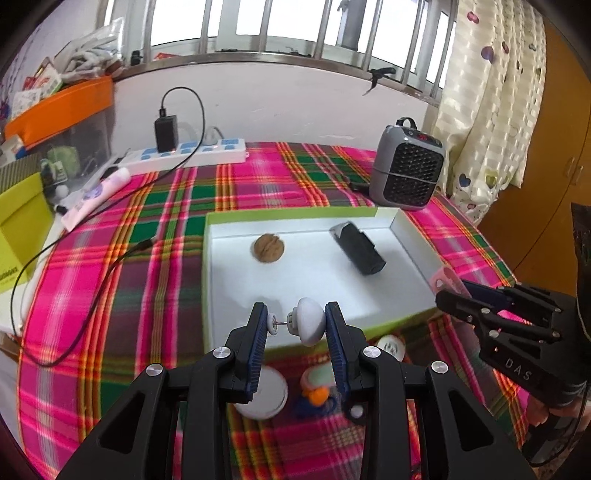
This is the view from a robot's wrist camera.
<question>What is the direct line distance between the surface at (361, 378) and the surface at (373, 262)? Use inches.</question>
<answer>7</answer>
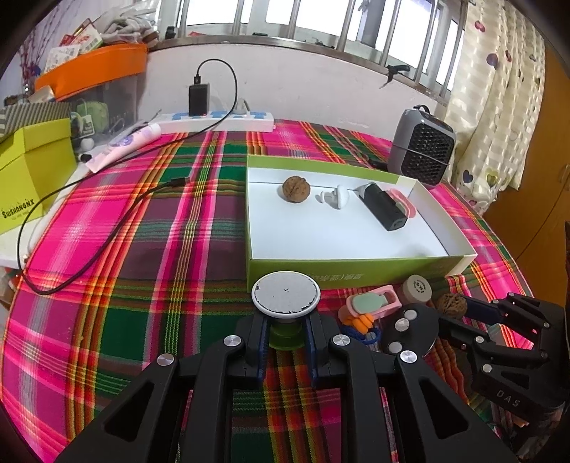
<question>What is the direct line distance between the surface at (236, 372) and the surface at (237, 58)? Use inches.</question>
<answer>23</answer>
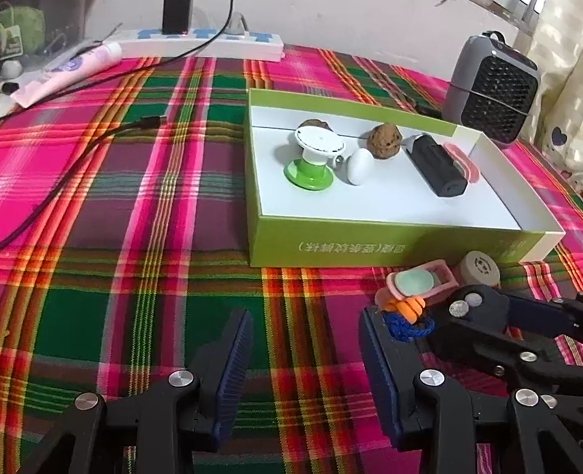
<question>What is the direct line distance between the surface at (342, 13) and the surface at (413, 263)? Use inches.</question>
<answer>21</answer>
